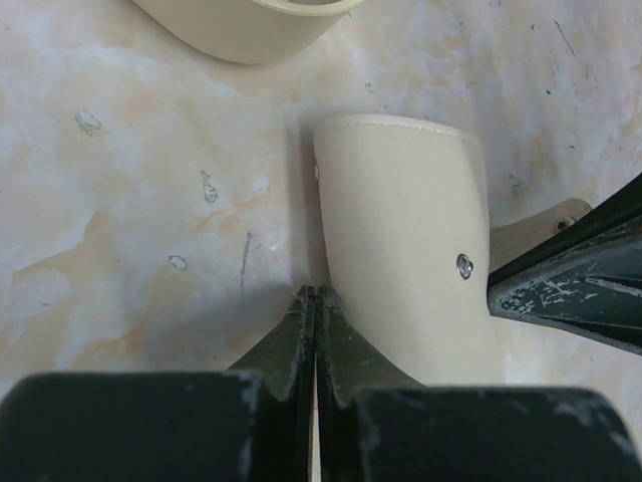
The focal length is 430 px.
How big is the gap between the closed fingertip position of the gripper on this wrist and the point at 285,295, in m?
0.011

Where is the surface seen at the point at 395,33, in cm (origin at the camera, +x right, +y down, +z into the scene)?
(3.1, -8.7, 18.1)

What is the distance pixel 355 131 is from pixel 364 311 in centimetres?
5.8

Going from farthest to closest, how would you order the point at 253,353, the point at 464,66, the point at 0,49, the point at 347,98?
the point at 464,66
the point at 347,98
the point at 0,49
the point at 253,353

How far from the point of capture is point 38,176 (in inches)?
4.52

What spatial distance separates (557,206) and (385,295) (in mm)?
145

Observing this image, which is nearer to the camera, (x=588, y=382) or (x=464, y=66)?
(x=464, y=66)

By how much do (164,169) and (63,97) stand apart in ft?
0.106

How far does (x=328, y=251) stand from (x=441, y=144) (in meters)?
0.055

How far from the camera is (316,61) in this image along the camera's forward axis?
0.528ft

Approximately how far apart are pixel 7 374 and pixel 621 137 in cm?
33.1

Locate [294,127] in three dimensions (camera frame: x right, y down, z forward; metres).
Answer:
(-0.010, -0.041, 0.155)

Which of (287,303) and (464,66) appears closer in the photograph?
(287,303)

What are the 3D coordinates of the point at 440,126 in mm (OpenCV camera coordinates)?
(43, -41, 156)

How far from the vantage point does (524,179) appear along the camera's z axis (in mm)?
221

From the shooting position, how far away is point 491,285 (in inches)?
6.63

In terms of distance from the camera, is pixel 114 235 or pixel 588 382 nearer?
pixel 114 235

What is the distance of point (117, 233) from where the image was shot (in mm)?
124

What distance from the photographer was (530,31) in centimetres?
22.9

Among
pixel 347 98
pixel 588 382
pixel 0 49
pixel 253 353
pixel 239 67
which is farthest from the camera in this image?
pixel 588 382

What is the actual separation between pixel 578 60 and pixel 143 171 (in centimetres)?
25.2

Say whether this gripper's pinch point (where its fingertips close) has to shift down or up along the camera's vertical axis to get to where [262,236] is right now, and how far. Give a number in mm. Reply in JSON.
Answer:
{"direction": "up", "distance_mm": 21}

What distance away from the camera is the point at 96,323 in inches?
4.74

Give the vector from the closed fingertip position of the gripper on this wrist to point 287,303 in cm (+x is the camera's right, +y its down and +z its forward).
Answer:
(-1.0, 0.2, 0.1)

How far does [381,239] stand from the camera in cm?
13.9

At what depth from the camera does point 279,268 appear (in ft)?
0.490

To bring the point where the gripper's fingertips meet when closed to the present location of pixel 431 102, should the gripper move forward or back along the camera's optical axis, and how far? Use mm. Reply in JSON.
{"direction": "forward", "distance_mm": 41}
